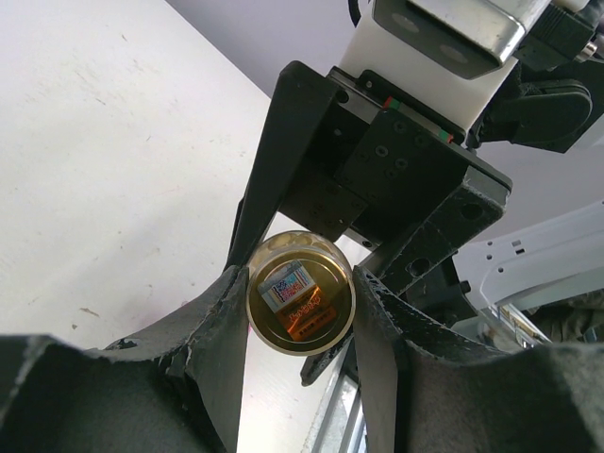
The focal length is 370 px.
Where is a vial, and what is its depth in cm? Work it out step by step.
Pixel: (300, 304)
Opposite edges: (301, 231), (301, 355)
Apparent size = 355 − 231 = 124 px
Actual size ≈ 4.7 cm
Depth = focal length × actual size / apparent size = 370 × 4.7 / 124 = 14.0 cm
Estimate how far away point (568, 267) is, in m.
0.356
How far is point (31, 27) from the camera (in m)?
0.438
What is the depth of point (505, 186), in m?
0.141
